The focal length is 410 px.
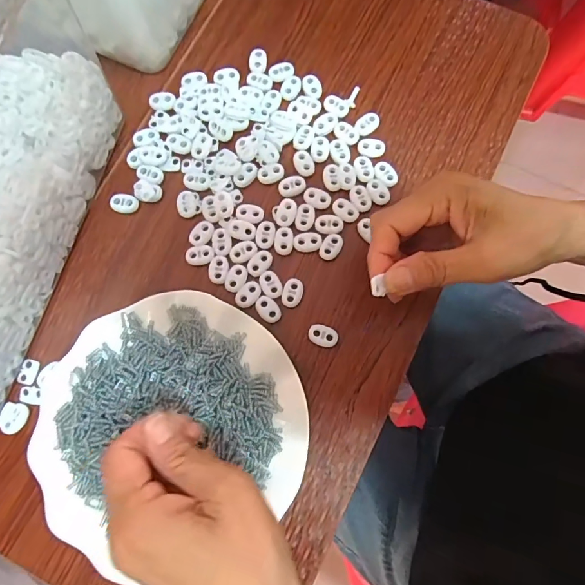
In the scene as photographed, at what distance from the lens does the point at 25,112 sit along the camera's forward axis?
31.1cm

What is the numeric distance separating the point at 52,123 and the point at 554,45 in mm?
953

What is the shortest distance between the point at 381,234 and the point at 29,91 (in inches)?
11.23

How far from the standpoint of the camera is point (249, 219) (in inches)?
13.00

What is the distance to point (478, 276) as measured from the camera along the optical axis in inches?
9.15

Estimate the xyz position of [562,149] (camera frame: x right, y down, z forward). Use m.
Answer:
(0.617, -0.326, 0.933)

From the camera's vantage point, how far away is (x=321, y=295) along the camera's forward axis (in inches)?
12.70

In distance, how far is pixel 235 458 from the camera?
0.287 m

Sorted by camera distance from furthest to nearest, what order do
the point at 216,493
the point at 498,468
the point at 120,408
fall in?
the point at 498,468
the point at 120,408
the point at 216,493

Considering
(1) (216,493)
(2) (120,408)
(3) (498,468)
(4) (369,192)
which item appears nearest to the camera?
(1) (216,493)

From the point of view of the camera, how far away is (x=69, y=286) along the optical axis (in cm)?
33.6

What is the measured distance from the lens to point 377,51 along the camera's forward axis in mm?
366

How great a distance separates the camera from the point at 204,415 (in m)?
0.289

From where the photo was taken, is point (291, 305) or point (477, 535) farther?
point (477, 535)

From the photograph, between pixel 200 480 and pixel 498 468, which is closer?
pixel 200 480

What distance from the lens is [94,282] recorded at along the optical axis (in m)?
0.334

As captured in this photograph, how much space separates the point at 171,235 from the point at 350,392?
19.0 cm

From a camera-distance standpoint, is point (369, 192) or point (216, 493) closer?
point (216, 493)

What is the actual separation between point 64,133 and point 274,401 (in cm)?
24.5

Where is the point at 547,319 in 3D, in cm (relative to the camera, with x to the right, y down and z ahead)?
(27.2, 2.9, 43.4)

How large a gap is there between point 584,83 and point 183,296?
36.42 inches

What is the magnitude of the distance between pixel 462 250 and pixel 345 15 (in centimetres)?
27.1

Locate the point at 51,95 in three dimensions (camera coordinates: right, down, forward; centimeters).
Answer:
(-18.2, -14.9, 30.8)
